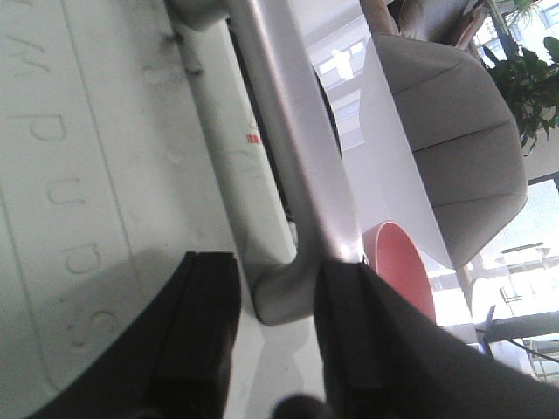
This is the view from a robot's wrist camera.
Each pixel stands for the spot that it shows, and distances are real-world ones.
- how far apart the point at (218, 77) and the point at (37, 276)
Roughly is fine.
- It's about 10 centimetres.
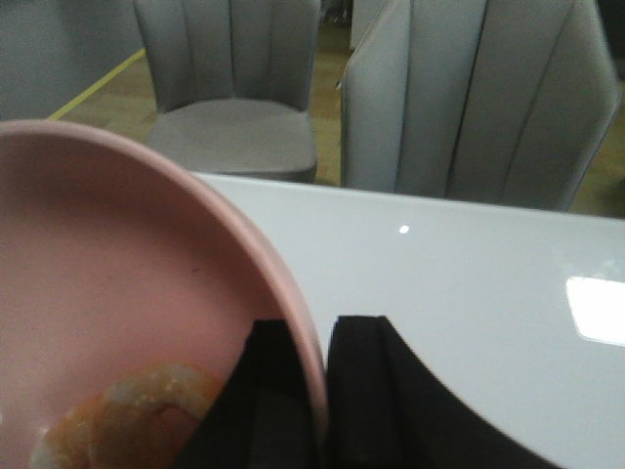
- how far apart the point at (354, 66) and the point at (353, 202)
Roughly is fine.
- It's about 41 centimetres.
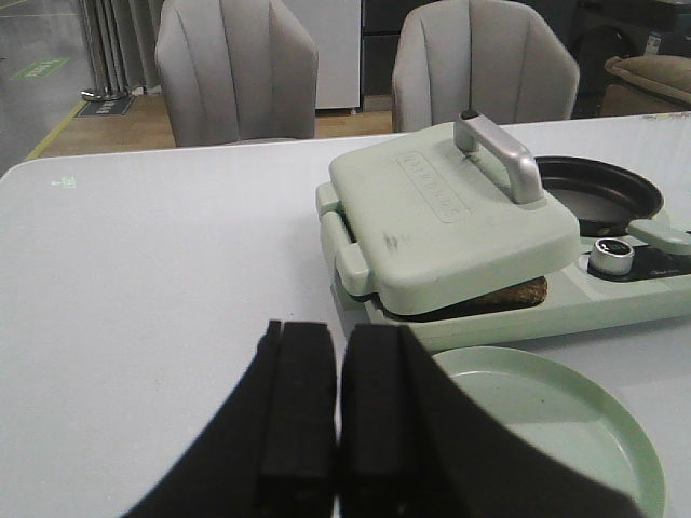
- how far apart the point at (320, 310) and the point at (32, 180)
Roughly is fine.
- It's about 53 centimetres.
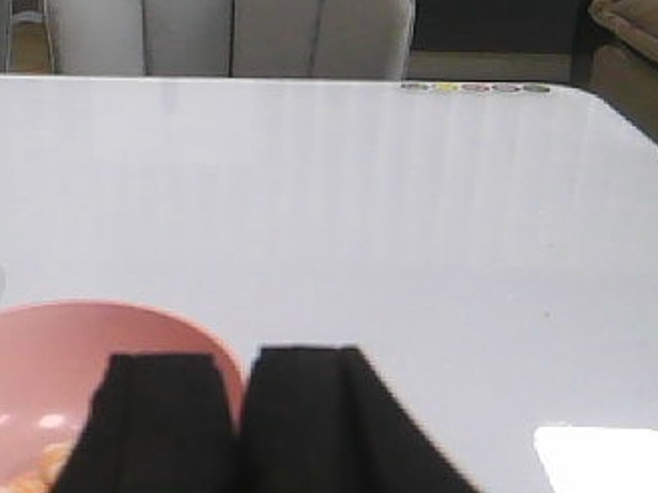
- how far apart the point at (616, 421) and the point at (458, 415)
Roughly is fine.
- It's about 7 centimetres.
